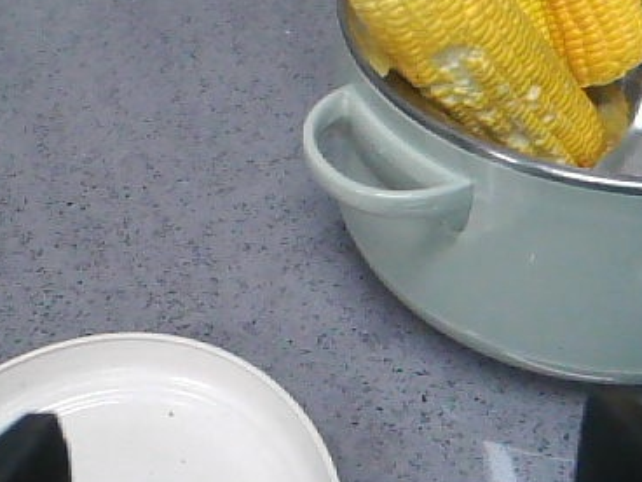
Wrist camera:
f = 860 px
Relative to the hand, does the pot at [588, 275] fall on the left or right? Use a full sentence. To line up with the pot at [588, 275], the gripper must shift right.
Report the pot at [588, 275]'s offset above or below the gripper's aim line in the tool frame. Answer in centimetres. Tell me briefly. It's 5.5 centimetres down in the gripper's frame.
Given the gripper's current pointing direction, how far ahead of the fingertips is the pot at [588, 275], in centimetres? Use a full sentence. Moving straight along its axis, the tool tip reaches the level of the pot at [588, 275] after 18.4 centimetres.
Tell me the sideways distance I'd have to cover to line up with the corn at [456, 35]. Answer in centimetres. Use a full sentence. The left/right displacement of the corn at [456, 35] relative to the tool tip is 5.1 centimetres right.
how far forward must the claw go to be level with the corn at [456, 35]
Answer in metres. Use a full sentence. In the pointing direction, the distance still to close between the jaws and the corn at [456, 35] is 0.210 metres.
